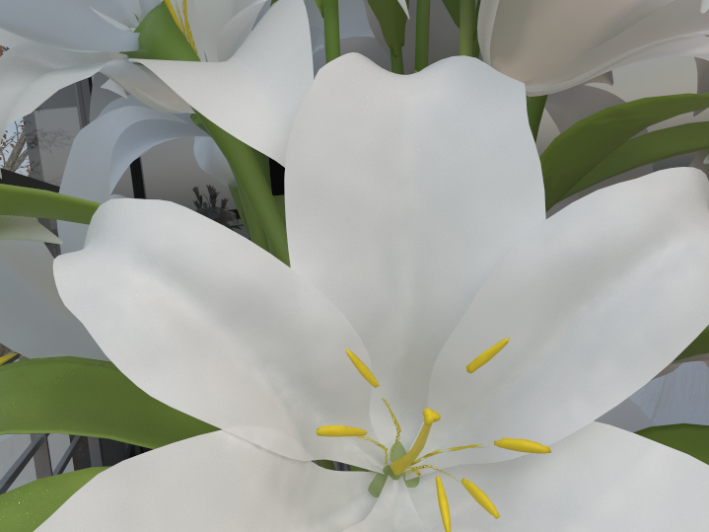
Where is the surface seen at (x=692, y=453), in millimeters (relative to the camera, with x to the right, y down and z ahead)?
(142, 78, 361)

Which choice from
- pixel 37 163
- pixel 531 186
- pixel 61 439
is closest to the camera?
pixel 531 186

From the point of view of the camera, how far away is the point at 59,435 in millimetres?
2523

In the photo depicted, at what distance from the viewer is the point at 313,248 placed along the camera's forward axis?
236mm

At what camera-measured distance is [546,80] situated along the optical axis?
28cm

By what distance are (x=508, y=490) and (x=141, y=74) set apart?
0.63 ft

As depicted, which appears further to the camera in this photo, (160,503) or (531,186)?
(531,186)

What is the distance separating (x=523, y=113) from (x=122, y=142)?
256 millimetres

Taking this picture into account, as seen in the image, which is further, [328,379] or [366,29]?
[366,29]

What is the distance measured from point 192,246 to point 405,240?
0.21 feet

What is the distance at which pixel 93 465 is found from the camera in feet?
13.5

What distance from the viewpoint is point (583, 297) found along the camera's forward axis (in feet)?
0.73

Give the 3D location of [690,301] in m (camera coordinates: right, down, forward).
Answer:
(0.08, 0.01, 0.21)

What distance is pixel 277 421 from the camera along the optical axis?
0.23m

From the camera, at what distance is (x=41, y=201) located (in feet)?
0.95

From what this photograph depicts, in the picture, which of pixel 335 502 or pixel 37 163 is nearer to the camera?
pixel 335 502

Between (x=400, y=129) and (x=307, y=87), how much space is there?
1.5 inches

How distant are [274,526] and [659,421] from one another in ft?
7.63

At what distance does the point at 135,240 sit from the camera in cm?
22

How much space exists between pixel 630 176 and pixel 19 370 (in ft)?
0.97

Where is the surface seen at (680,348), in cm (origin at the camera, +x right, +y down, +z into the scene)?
(8, 2, 21)

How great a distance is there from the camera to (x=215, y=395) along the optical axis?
0.22 metres

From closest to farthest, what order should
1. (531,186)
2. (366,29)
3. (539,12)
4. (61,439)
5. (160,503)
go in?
(160,503) → (531,186) → (539,12) → (366,29) → (61,439)
